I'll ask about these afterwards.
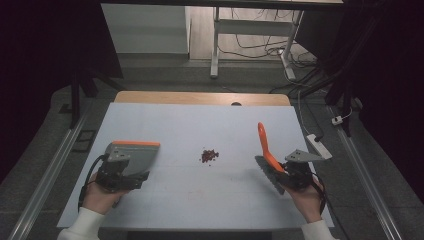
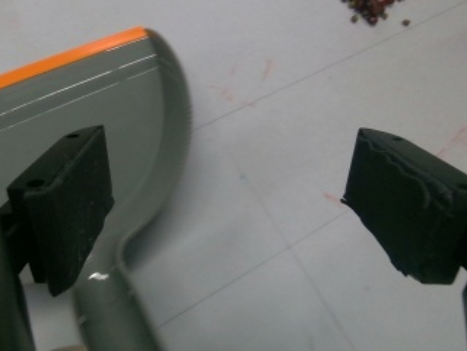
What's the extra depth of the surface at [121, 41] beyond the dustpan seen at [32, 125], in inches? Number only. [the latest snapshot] 1.2
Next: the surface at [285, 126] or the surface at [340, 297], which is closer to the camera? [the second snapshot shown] surface at [340, 297]
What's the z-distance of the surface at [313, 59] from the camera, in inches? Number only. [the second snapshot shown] 9.2
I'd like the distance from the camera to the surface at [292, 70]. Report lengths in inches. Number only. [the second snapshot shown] 9.0
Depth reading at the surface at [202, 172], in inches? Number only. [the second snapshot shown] 7.6
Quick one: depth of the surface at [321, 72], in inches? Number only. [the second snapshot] 9.1
